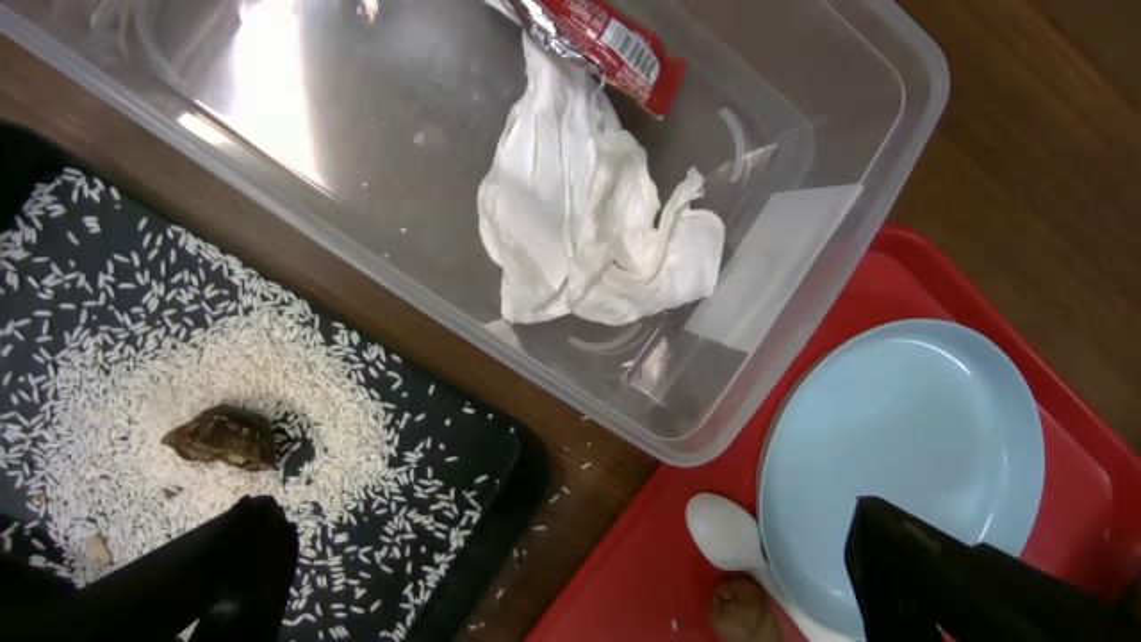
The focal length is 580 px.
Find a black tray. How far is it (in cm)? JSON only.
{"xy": [448, 466], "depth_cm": 29.1}
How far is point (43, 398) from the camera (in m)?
0.255
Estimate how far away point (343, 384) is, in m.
0.277
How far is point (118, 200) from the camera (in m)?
0.255
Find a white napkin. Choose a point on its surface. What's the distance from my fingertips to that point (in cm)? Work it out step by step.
Where the fingertips would meet: at (565, 527), depth ≈ 9.5 cm
White napkin: at (598, 222), depth ≈ 27.2 cm
Ahead = object depth - fingertip depth = 27.2 - 9.5 = 17.7 cm
Right of the fingertips ≈ 1.4 cm
Down from the fingertips ≈ -8.1 cm
Total distance = √(ahead² + right² + down²) = √(17.7² + 1.4² + (-8.1)²) = 19.5 cm
